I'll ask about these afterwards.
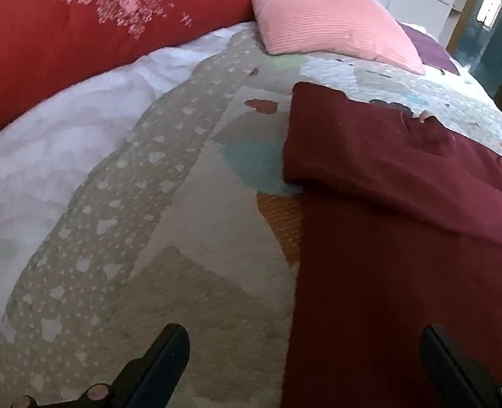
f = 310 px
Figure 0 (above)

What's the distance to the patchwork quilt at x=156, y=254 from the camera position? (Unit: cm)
21.9 cm
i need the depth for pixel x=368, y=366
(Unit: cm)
15.8 cm
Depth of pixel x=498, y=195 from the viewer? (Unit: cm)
28.8 cm
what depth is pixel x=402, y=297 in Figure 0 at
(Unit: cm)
18.8 cm
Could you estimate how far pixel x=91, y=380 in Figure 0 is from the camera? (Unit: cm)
14.8 cm
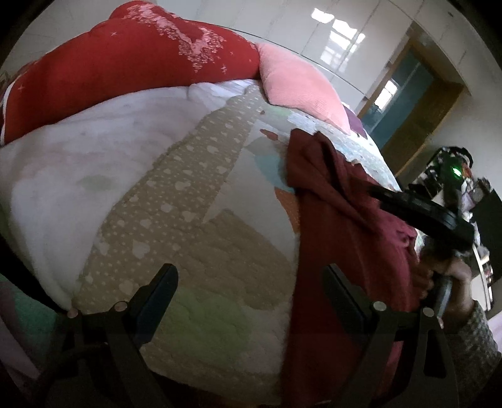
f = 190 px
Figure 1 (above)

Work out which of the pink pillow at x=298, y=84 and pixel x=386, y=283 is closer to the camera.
Pixel x=386, y=283
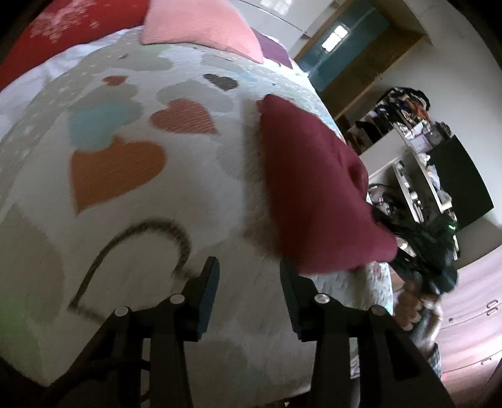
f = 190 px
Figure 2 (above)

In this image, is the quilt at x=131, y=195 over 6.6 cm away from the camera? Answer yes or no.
Yes
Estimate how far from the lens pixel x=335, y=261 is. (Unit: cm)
18.3 cm
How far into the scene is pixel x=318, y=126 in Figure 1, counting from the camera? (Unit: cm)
56.4 cm
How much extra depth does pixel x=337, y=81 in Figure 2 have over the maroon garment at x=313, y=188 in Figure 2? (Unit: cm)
211.3 cm
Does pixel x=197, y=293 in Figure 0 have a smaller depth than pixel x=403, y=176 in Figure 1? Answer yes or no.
Yes
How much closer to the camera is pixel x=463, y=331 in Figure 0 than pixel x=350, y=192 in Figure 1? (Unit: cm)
13.2 cm
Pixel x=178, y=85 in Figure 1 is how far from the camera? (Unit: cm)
37.1 cm
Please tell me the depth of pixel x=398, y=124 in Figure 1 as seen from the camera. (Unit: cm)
233.0 cm
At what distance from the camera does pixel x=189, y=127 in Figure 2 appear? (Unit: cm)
22.6 cm
